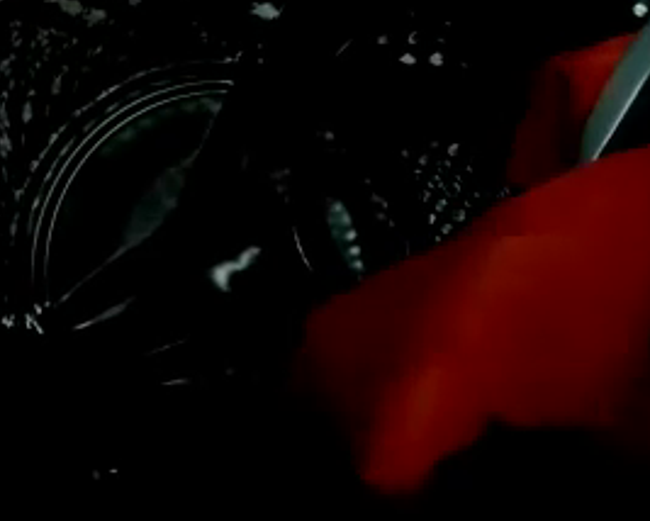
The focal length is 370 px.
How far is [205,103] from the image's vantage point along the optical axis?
45.6cm

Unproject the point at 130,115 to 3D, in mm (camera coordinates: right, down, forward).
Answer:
(-249, -176, 427)

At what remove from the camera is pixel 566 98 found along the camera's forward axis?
0.410ft

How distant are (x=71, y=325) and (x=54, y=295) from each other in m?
0.039

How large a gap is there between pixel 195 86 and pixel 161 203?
0.159 meters

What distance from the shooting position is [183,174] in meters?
0.451

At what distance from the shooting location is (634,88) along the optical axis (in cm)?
9.3

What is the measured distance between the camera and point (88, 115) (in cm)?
40.7

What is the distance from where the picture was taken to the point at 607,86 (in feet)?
0.347

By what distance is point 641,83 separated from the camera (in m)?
0.091

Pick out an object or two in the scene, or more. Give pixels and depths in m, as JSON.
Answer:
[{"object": "drum", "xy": [139, 195], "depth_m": 0.435}]

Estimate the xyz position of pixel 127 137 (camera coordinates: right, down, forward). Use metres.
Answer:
(-0.249, -0.148, 0.428)

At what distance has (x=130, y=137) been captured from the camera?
430 millimetres

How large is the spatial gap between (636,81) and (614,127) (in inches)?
0.76
